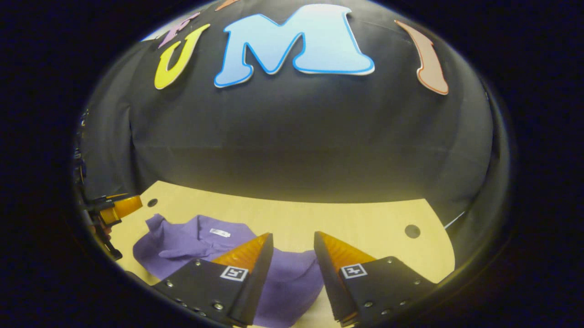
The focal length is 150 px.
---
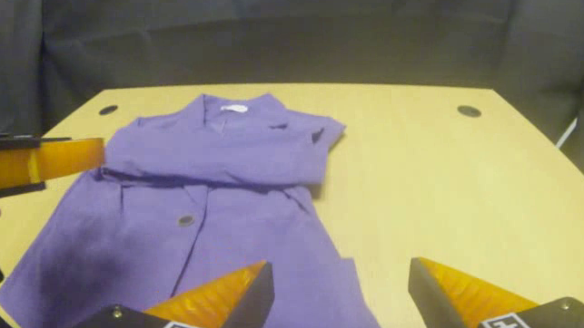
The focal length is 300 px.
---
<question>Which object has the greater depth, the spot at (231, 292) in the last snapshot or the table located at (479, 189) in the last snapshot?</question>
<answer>the table located at (479, 189) in the last snapshot</answer>
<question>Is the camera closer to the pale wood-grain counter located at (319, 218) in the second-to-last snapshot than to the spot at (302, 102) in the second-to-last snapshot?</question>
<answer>no</answer>
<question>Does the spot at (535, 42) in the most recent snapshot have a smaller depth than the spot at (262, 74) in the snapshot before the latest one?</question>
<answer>no</answer>
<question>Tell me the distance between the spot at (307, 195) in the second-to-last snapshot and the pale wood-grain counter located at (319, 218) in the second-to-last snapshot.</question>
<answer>around 8.0 cm</answer>
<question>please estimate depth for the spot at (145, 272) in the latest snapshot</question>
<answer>around 24.2 cm</answer>
